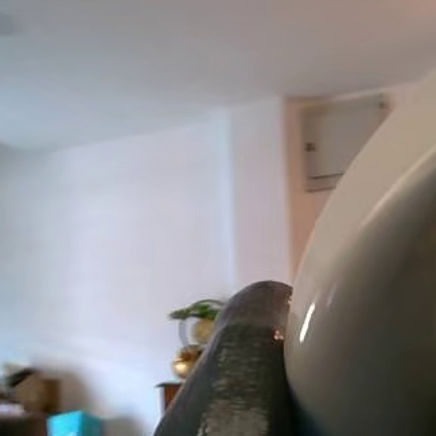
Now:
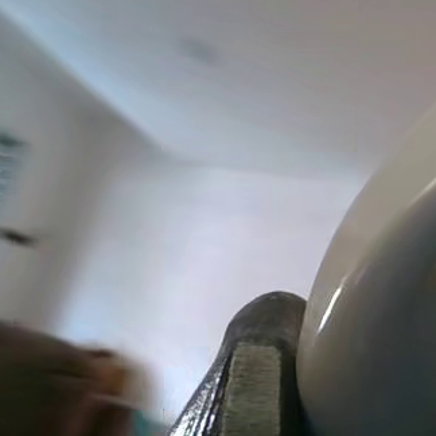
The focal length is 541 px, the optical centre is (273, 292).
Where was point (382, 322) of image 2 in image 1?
on the gripper
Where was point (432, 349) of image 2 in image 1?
on the gripper
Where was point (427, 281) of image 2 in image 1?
on the gripper
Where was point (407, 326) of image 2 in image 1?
on the gripper
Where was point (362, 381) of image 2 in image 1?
on the gripper
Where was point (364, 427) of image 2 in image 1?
on the gripper
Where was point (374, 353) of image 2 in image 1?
on the gripper
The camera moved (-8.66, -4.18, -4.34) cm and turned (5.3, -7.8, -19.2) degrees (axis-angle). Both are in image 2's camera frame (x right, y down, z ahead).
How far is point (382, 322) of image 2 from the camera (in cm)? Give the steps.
Same point in image 1: it moves with the camera, so can't triangulate
Depth by eye ≈ 5.9 cm
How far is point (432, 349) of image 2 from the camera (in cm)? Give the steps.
Same point in image 1: it moves with the camera, so can't triangulate
Depth by eye ≈ 5.9 cm
